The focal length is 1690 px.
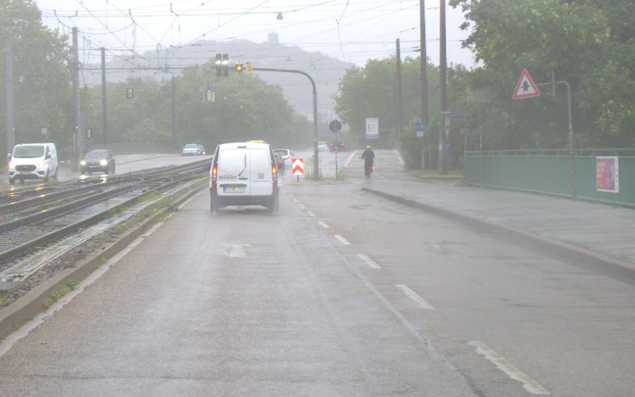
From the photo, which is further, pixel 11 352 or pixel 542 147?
pixel 542 147

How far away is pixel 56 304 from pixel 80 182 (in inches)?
2137

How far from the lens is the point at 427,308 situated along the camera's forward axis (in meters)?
16.9

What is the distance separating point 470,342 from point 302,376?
2574mm

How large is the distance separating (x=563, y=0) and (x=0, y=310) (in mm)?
42048

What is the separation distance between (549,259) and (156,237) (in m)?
8.14

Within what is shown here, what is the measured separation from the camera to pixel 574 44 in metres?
55.9

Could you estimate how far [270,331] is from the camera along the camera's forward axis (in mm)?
14472

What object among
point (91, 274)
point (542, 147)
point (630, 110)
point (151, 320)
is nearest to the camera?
point (151, 320)

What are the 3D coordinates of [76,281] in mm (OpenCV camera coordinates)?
(-2673, 919, 18758)

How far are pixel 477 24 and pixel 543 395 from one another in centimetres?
5515

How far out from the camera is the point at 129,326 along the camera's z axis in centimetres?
1469

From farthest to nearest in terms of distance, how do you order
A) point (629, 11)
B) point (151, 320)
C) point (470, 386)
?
point (629, 11) > point (151, 320) > point (470, 386)

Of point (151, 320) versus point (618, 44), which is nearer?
point (151, 320)

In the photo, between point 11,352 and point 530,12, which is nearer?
point 11,352

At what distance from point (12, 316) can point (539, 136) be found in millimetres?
43743

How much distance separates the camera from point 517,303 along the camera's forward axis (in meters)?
17.5

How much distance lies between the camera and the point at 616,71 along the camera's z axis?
54.0 metres

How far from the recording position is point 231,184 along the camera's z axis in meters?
41.9

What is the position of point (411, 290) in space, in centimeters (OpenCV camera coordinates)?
(104, 102, 1881)

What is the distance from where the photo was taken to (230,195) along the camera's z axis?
4214 cm

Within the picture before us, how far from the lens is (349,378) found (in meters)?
11.5

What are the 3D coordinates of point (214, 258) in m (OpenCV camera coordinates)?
(-1.48, 0.86, 24.20)
